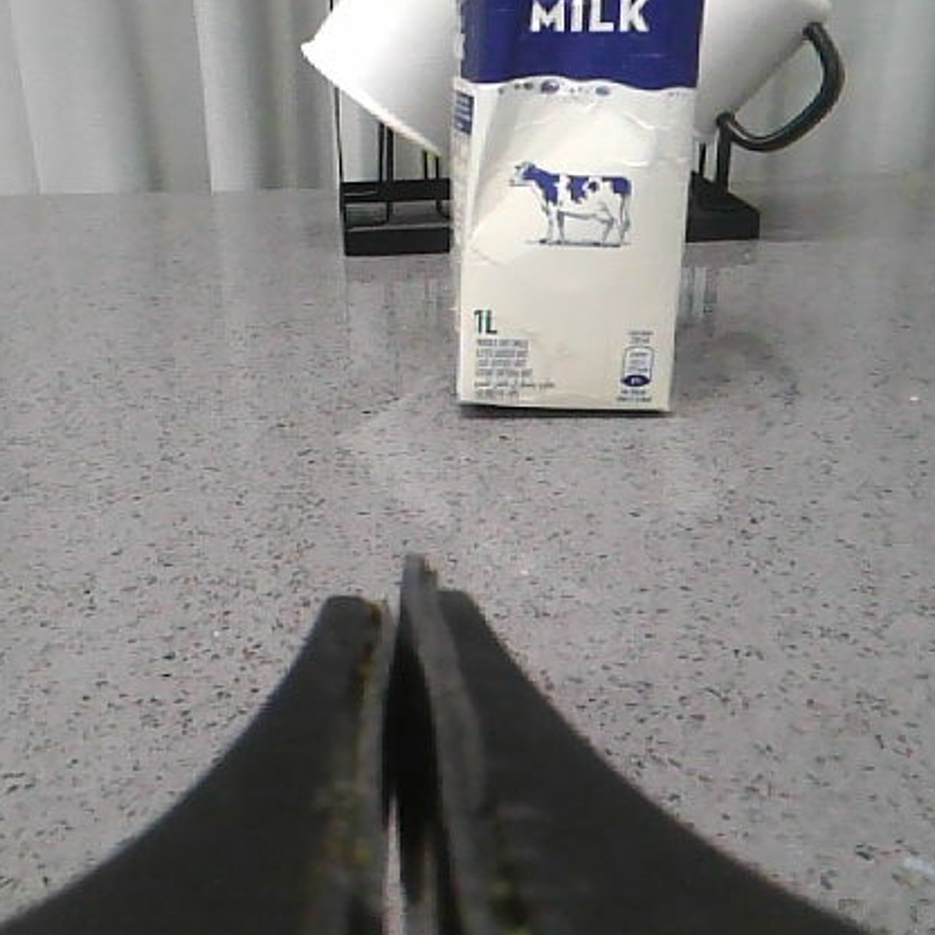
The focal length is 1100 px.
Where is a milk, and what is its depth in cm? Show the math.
Position in the image: (581, 16)
Edges: (453, 157), (688, 170)
Size in the image = sqrt((688 - 453)^2 + (170 - 157)^2) = 235 px
Actual size: about 7.5 cm
Distance = focal length * actual size / size in the image = 1100 * 7.5 / 235 = 35.1 cm
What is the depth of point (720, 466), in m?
0.347
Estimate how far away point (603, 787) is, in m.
0.079
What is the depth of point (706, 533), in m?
0.308
